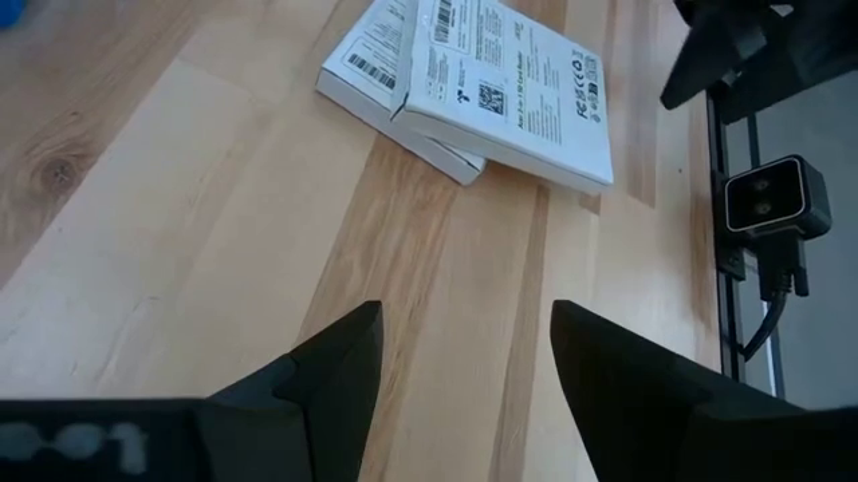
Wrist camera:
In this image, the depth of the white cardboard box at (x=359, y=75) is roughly 19 cm.
